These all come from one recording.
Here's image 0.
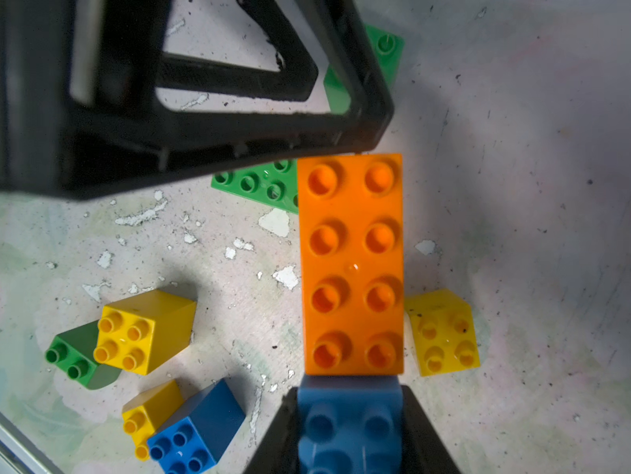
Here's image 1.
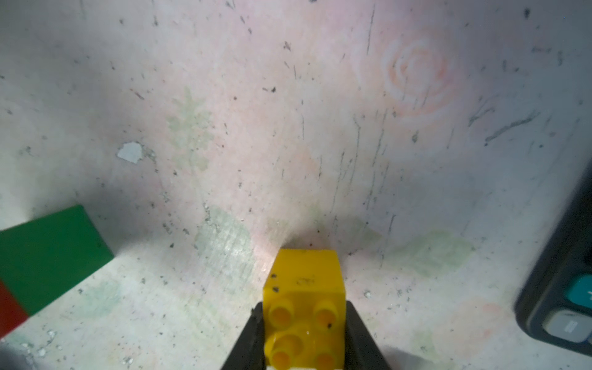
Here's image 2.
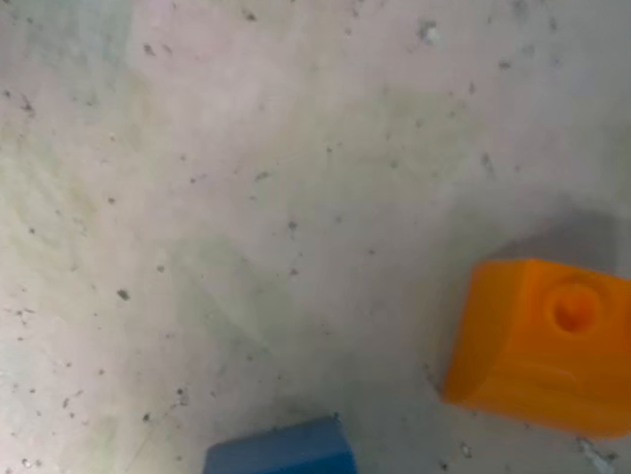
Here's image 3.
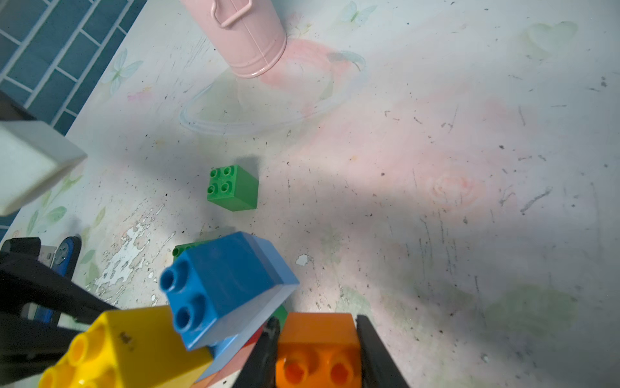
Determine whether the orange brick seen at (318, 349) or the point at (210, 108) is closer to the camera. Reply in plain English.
Of the orange brick seen at (318, 349) and the point at (210, 108), the camera is closer to the orange brick seen at (318, 349).
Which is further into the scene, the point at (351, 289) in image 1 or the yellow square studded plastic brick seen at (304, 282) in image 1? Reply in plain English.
For the point at (351, 289) in image 1 versus the yellow square studded plastic brick seen at (304, 282) in image 1, the deeper object is the point at (351, 289) in image 1.
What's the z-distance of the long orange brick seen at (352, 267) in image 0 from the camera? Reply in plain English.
Measured from the camera, the long orange brick seen at (352, 267) in image 0 is 0.081 m away.
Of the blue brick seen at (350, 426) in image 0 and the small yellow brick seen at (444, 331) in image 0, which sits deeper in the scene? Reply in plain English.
Seen from the camera, of the blue brick seen at (350, 426) in image 0 and the small yellow brick seen at (444, 331) in image 0 the further one is the small yellow brick.
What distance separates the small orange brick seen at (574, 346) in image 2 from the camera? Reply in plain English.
The distance from the camera to the small orange brick seen at (574, 346) in image 2 comes out to 0.125 m.
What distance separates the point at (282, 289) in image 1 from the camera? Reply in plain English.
Seen from the camera, the point at (282, 289) in image 1 lies at a depth of 0.078 m.
